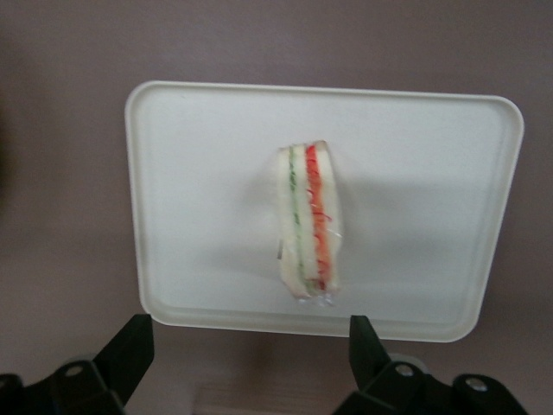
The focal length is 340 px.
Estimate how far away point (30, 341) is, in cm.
42.2
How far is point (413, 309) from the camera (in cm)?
37.8
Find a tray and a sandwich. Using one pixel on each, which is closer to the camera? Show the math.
Tray: at (200, 173), depth ≈ 34.6 cm
Sandwich: at (309, 220), depth ≈ 31.4 cm
Comparison: 31.4 < 34.6
Closer to the camera: sandwich
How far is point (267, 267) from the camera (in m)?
0.373
